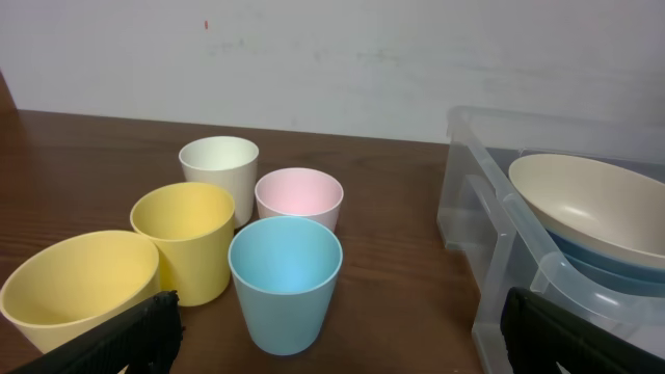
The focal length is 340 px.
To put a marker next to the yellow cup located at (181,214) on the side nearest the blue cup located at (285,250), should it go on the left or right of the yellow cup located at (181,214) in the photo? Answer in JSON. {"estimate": "right"}
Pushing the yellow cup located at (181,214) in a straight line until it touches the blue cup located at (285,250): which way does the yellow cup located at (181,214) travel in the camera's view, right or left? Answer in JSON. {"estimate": "right"}
